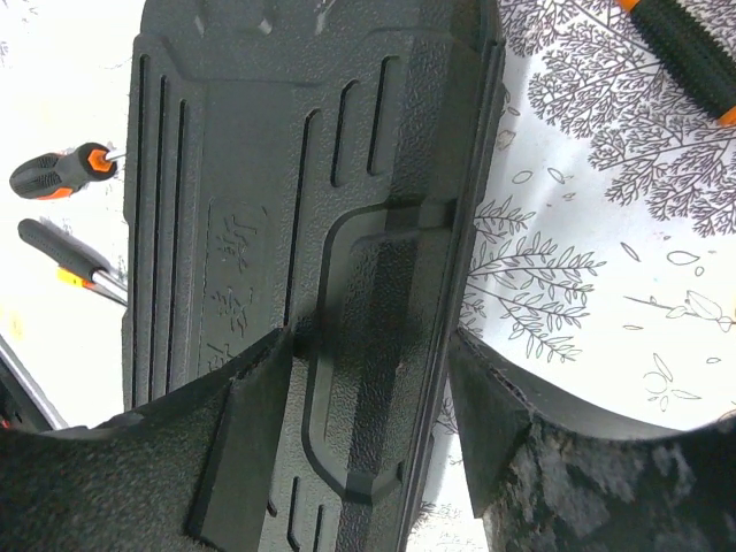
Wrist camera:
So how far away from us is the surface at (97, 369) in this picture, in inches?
The camera is 13.7 in from the surface at (97, 369).
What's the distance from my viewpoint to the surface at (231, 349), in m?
Maybe 0.166 m.
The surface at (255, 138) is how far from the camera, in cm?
About 14.8 cm.
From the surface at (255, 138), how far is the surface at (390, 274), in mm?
It comes to 67 mm.
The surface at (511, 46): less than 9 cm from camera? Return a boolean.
false
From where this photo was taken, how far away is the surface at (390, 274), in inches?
I'd estimate 4.8 in.
